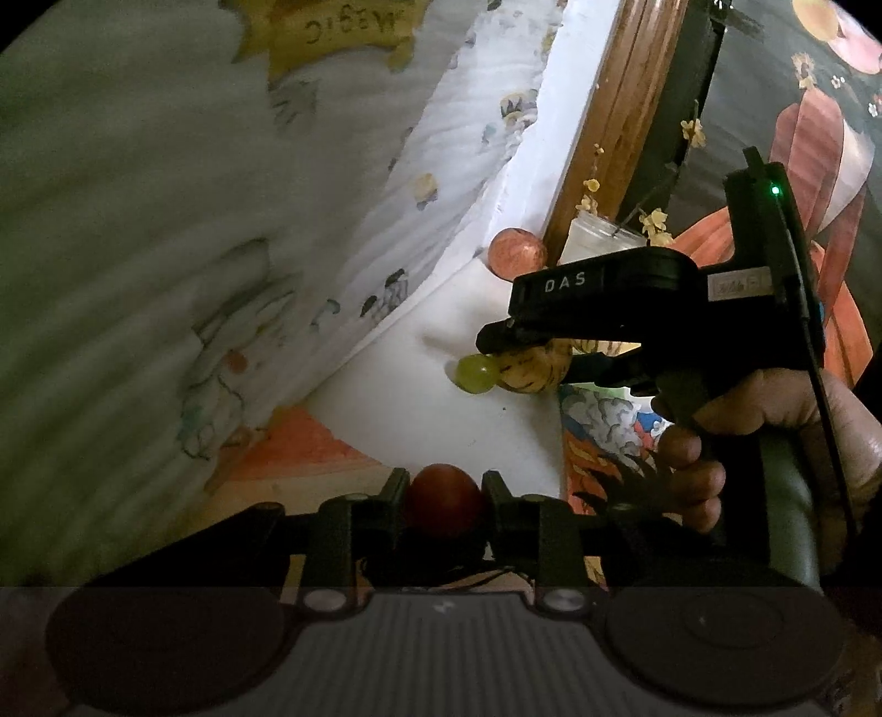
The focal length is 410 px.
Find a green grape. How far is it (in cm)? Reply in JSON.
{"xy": [476, 372], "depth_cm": 24.1}
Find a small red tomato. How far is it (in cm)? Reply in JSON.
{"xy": [442, 501], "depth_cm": 13.6}
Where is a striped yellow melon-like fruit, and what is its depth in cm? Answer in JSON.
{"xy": [534, 369], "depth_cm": 24.2}
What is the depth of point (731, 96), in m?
0.427
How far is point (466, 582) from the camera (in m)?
0.141
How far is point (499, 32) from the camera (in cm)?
16.2
